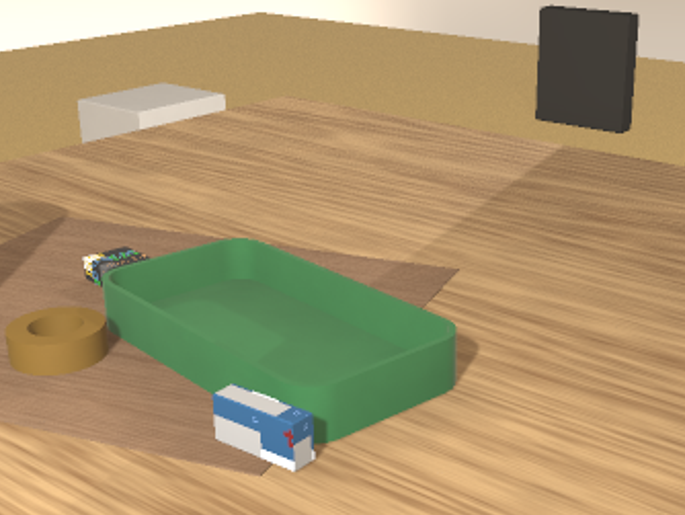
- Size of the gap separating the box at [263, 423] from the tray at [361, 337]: 0.7 centimeters
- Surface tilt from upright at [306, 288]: 0°
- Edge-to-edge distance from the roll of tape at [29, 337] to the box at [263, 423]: 12.0 centimeters
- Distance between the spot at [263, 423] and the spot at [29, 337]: 18.0 centimeters
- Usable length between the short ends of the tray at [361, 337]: 21.2 centimeters
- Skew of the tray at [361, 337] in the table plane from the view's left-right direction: 51°
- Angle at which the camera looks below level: 20°
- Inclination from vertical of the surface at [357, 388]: 1°
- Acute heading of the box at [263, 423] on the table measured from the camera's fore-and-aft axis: 50°
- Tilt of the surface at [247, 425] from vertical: 0°
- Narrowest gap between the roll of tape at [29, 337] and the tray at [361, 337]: 1.0 centimeters
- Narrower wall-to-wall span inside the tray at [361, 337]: 10.7 centimeters
